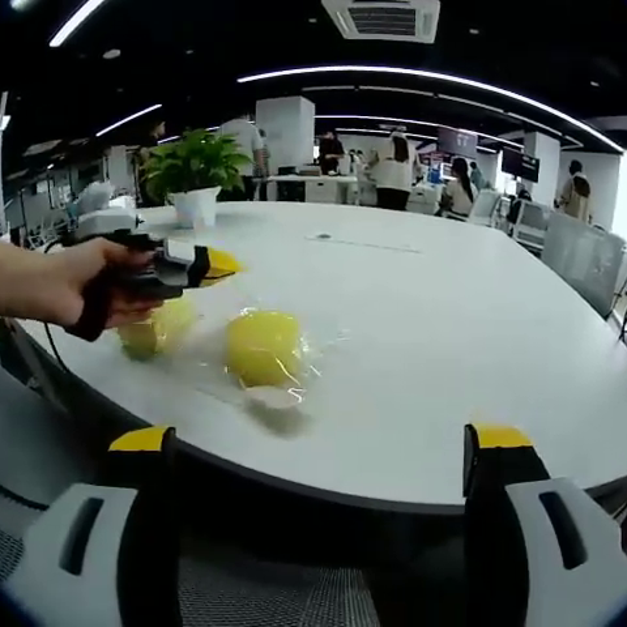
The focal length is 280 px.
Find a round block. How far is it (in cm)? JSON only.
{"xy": [264, 346], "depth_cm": 24.5}
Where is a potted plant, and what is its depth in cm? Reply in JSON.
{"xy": [195, 170], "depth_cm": 67.6}
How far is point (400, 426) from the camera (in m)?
0.210
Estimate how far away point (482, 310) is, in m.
0.381
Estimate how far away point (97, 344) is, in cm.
28.5
